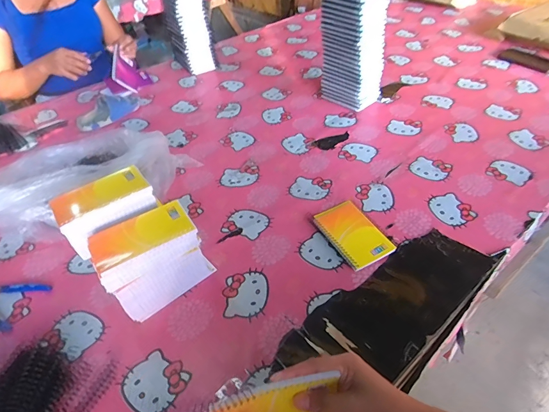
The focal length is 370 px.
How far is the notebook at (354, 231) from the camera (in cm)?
63.6
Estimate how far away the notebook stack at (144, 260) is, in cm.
54.9
